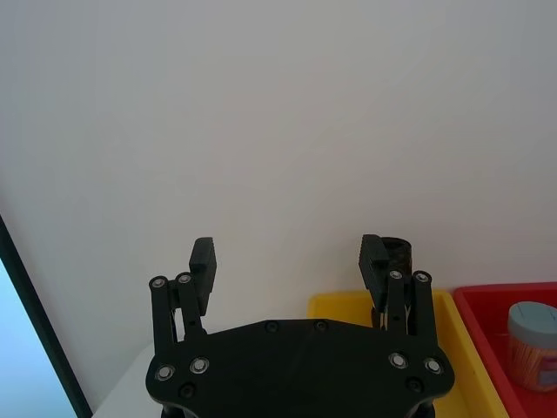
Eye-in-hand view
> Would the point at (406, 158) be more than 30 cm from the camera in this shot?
Yep
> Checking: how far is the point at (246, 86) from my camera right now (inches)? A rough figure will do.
15 in
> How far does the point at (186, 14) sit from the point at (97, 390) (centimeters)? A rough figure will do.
58 cm
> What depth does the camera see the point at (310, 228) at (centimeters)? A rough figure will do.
42 cm
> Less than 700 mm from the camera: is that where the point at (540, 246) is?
Yep
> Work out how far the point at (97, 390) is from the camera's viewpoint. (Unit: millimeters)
556 mm
